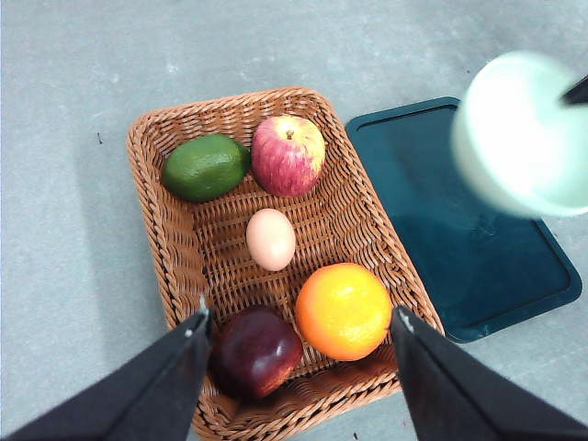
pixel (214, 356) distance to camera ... 308 millimetres
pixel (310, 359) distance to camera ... 356 millimetres
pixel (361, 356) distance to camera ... 323 millimetres
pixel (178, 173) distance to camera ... 370 millimetres
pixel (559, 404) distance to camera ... 373 millimetres
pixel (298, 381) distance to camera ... 344 millimetres
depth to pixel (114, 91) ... 481 millimetres
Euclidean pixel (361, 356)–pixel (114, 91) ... 397 millimetres
